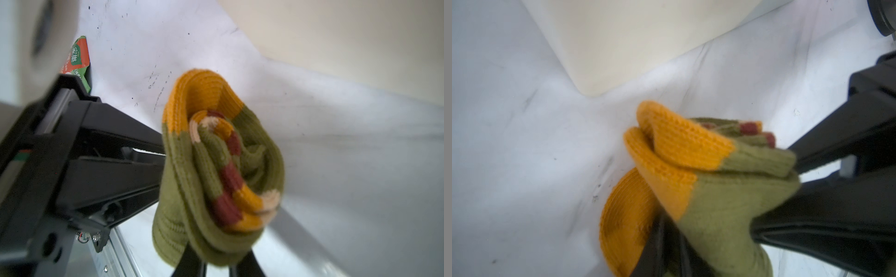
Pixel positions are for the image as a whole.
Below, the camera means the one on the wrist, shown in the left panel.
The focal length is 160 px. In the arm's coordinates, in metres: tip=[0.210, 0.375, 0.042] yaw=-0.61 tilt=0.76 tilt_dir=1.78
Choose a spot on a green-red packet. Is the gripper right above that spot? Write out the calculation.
Green-red packet: at (79, 59)
Where the gripper would land: (238, 201)
Error right in the picture: about -0.336 m
Error up in the picture: about 0.187 m
Picture right, in the arm's axes = (cos(yaw), sin(yaw)) = (cos(-0.61), sin(-0.61)) = (0.820, -0.573)
Picture up, in the arm's axes = (-sin(yaw), cos(yaw)) = (0.573, 0.820)
Move = error right * picture right + error up * picture up = -0.336 * (0.820, -0.573) + 0.187 * (0.573, 0.820) = (-0.168, 0.346) m
New position = tip + move = (0.210, 0.375) + (-0.168, 0.346) = (0.042, 0.721) m
Length of the move = sqrt((-0.168)^2 + 0.346^2) = 0.385 m
Lined up (within 0.02 m)? 0.385 >= 0.02, so no
